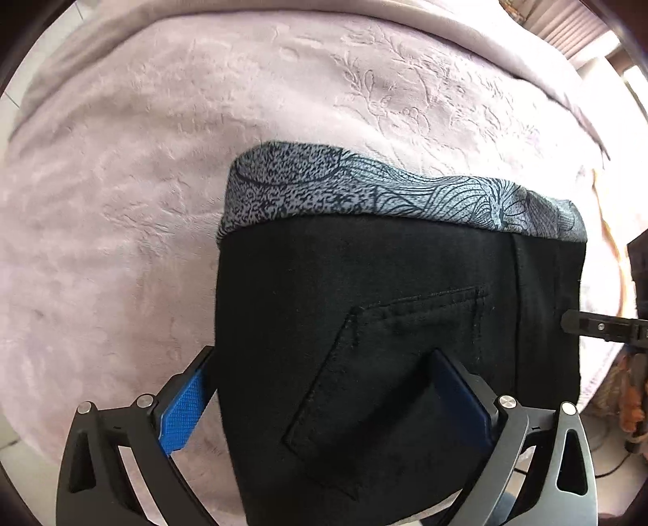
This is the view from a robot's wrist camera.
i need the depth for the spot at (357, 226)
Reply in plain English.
It's roughly 85 millimetres from the lens.
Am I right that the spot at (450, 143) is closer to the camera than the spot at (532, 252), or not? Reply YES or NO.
NO
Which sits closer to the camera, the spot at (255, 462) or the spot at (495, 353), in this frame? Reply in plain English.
The spot at (255, 462) is nearer.
